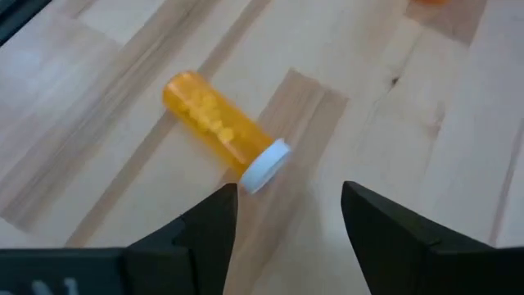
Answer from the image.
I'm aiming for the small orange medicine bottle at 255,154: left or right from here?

left

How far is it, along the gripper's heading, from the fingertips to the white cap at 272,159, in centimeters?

0.8

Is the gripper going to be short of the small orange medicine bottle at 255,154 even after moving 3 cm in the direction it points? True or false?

false

